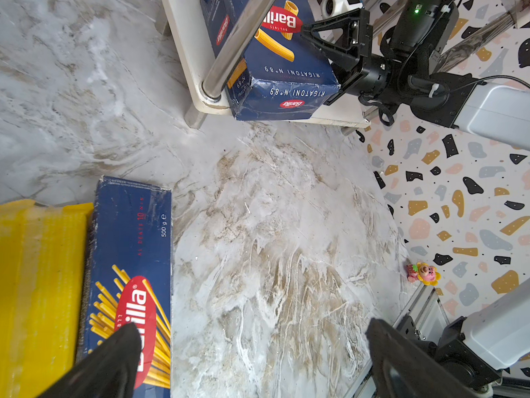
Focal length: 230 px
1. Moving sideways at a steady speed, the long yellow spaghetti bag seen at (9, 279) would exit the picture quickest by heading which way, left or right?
Left.
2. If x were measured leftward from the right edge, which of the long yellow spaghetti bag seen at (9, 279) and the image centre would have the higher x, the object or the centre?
The object.
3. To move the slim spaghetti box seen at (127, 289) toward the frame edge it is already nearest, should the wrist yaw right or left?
Right.
